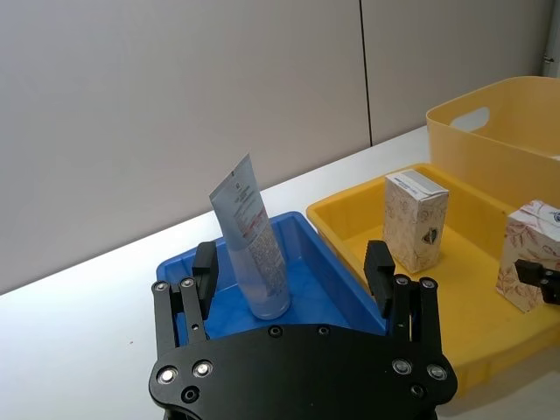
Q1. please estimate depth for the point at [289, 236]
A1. It's 16.8in away.

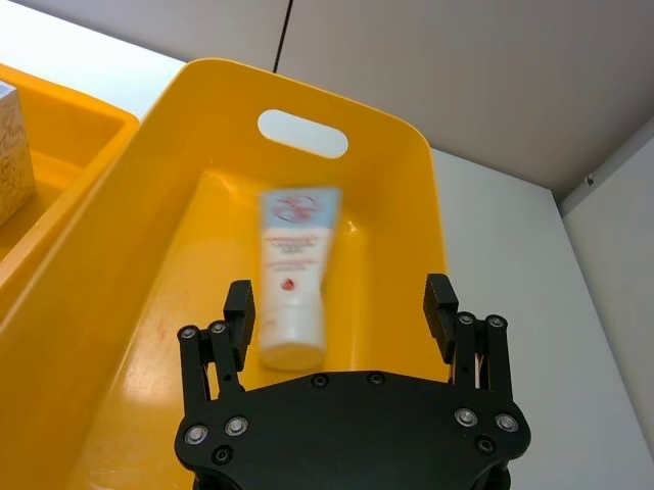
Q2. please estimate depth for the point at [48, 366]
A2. It's 7.2in away.

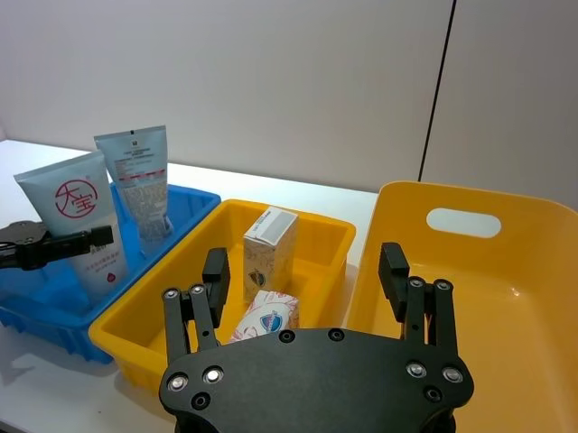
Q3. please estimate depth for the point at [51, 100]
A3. It's 28.8in away.

